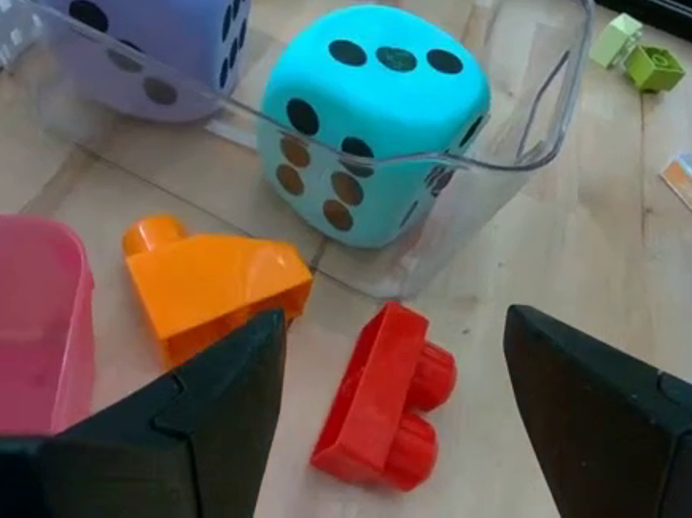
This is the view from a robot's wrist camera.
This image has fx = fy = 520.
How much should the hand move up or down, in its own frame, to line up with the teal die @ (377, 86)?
up 1.6 inches
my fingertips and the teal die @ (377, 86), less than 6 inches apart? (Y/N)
Y
